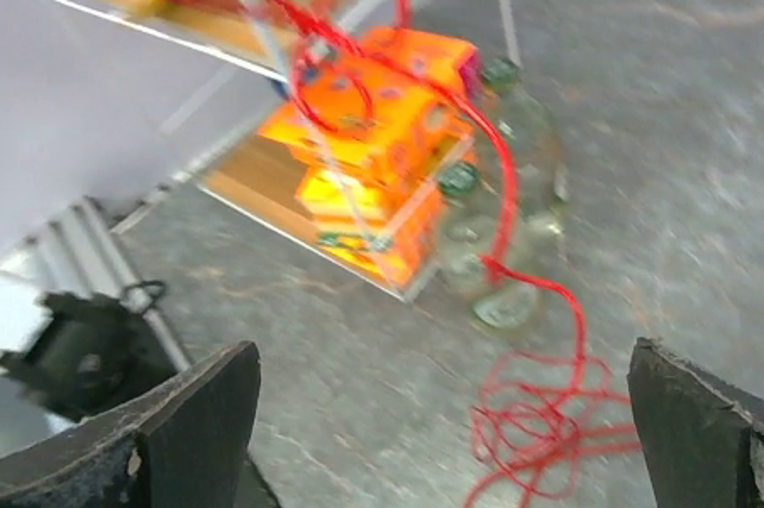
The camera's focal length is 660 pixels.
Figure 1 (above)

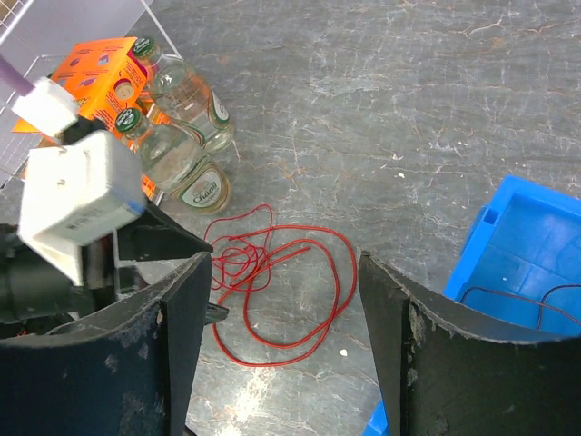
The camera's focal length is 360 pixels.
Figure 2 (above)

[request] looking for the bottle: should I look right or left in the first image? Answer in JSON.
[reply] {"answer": "right"}
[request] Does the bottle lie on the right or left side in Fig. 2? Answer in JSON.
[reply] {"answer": "left"}
